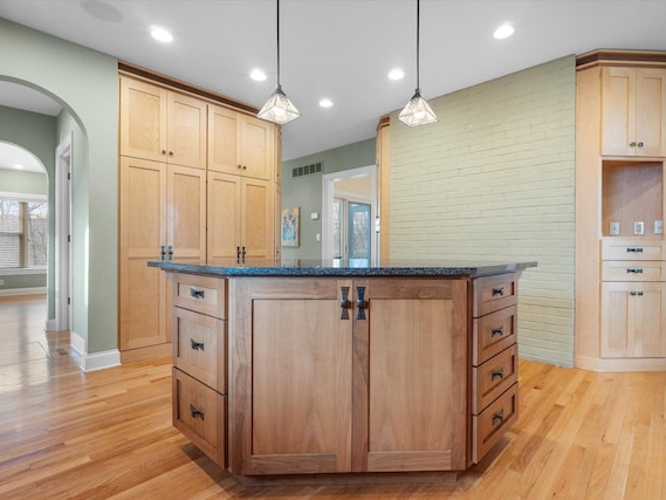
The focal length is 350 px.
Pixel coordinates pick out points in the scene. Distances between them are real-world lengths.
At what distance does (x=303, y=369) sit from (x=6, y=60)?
10.3ft

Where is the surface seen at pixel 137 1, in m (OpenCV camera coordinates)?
(-1.30, -1.65, 2.41)

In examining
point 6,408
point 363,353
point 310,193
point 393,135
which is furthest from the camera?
point 310,193

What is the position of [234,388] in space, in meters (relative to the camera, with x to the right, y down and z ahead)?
(-0.39, 0.55, 1.42)

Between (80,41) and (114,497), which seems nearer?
(114,497)

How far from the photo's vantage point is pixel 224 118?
3.85m

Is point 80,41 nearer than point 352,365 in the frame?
No

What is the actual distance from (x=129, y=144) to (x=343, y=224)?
496 centimetres

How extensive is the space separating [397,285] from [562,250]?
2.30 meters

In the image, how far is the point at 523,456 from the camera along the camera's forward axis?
1679 mm

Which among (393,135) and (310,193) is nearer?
(393,135)

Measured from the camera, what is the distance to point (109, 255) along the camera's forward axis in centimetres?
310

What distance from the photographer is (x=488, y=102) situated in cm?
336

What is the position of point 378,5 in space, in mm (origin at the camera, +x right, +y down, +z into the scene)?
(315, -1661, 2381)

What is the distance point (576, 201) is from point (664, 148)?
0.81m

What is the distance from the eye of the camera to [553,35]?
8.56ft

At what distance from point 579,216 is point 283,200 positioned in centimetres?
506

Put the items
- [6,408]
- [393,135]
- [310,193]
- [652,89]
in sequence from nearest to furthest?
[6,408], [652,89], [393,135], [310,193]

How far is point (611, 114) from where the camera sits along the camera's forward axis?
279cm

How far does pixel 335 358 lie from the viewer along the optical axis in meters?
1.41

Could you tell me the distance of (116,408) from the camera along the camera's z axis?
2307mm

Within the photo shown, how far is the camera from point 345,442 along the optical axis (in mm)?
1420

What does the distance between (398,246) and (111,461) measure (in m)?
3.20
